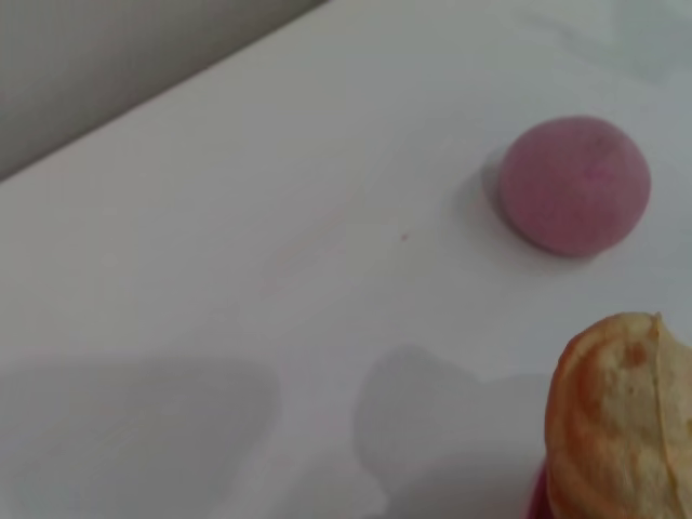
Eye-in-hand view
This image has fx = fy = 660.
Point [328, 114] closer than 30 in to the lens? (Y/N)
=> Y
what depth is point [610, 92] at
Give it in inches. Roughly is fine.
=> Roughly 14 in.
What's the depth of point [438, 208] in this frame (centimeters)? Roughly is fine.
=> 31 cm from the camera.
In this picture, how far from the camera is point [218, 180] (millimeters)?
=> Close to 301 mm.
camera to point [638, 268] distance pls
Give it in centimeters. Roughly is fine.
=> Estimated at 31 cm.
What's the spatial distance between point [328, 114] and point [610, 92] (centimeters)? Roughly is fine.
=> They're about 16 cm apart.
